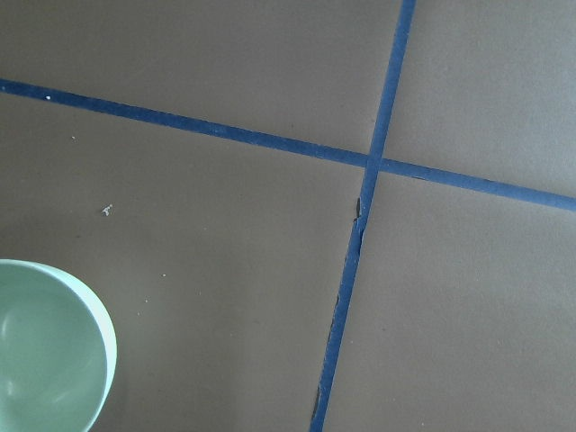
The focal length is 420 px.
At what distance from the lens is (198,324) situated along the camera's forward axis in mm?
320

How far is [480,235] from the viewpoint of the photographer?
0.32 metres

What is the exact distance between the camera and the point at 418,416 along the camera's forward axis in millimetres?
323

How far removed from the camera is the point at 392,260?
1.043 feet

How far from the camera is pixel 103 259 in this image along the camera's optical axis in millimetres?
318

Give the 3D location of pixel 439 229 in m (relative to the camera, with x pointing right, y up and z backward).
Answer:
(0.115, -0.011, -0.317)

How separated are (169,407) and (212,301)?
0.293 ft

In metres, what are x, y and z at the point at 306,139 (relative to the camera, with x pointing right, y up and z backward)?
(0.013, 0.056, -0.314)

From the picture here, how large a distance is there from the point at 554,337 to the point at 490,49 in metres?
0.23

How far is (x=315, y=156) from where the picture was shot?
315 mm

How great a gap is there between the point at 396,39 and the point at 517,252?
0.19 m

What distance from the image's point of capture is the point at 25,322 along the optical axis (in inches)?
12.21

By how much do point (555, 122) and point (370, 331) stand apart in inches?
8.34

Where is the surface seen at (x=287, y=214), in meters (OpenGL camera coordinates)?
(-0.001, 0.000, -0.316)

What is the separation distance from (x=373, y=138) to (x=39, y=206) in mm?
259

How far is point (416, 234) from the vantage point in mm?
317

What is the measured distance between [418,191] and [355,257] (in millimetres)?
69

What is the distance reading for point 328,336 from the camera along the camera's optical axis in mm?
320
